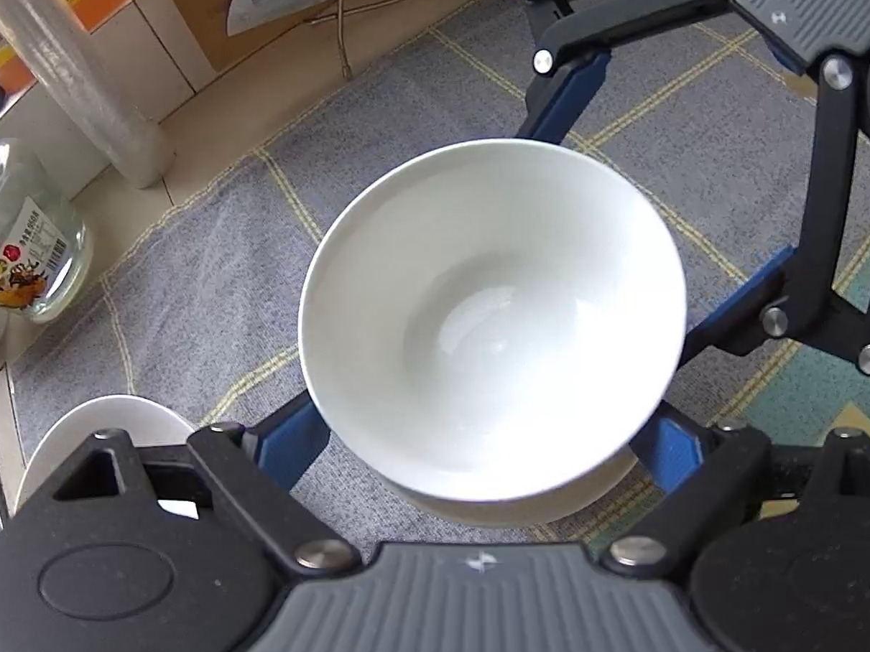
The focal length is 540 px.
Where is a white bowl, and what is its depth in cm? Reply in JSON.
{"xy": [493, 309], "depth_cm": 17.2}
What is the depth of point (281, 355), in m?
0.264
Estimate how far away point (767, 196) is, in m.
0.267
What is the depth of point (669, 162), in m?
0.287
